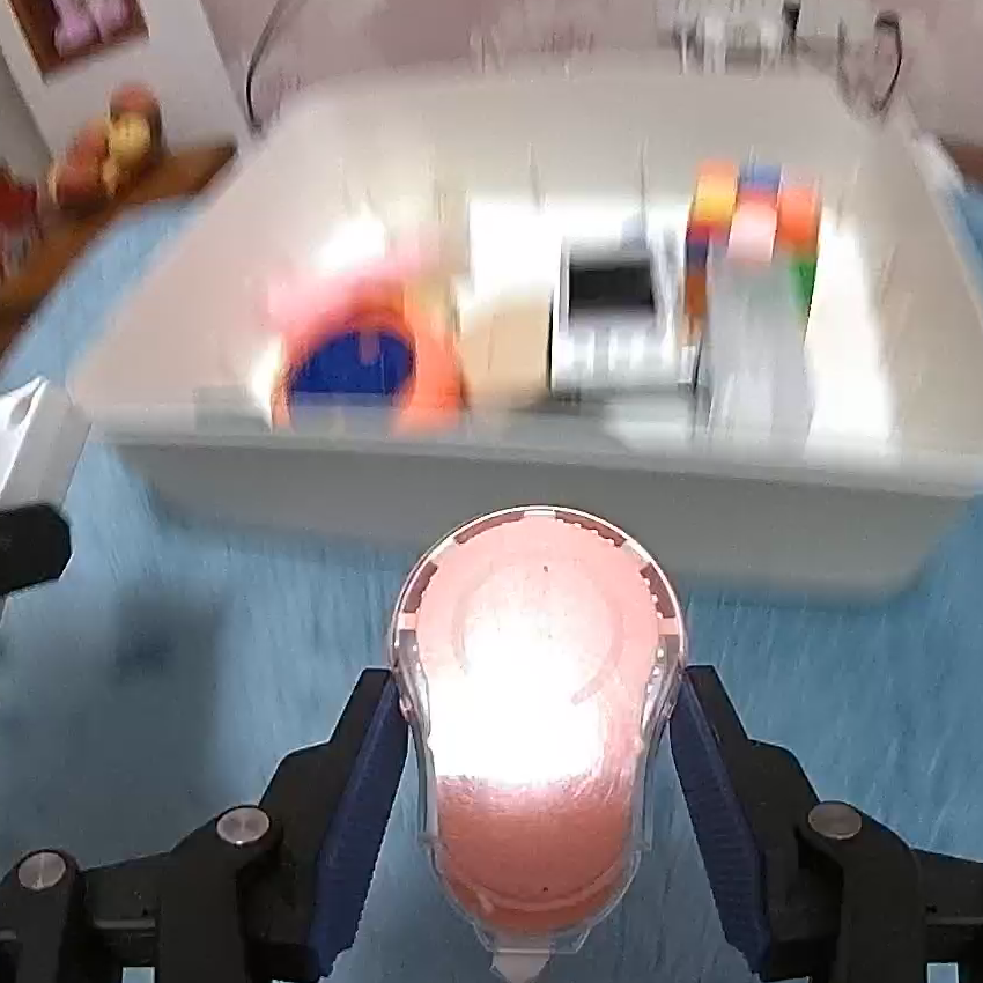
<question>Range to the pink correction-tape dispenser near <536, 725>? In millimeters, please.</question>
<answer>100 millimeters.</answer>
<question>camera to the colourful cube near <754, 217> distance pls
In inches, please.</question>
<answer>10 inches.</answer>
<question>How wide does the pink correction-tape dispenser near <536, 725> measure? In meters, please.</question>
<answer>0.04 meters.</answer>
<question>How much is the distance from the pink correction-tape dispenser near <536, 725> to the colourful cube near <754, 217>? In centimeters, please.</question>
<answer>24 centimeters.</answer>
